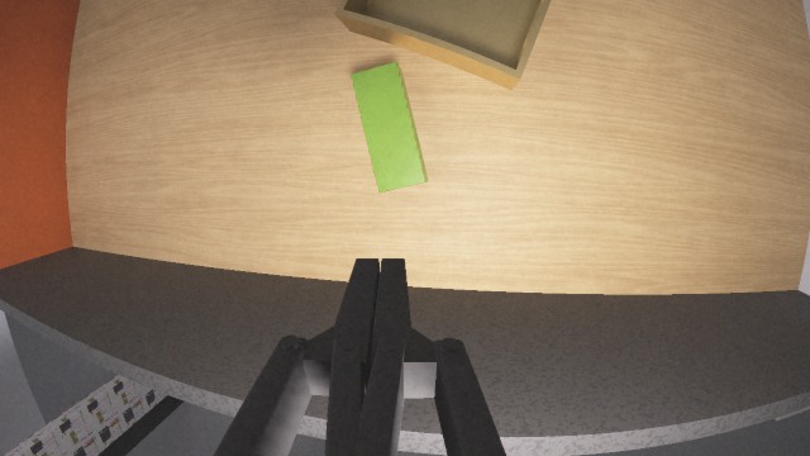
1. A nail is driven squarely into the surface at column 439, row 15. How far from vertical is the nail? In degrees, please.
0
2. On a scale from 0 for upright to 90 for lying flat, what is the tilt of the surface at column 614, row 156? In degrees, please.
90
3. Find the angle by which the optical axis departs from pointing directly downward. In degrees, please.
13
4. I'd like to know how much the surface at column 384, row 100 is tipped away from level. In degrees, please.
0
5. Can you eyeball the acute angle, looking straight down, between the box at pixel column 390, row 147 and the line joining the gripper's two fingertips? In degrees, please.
77
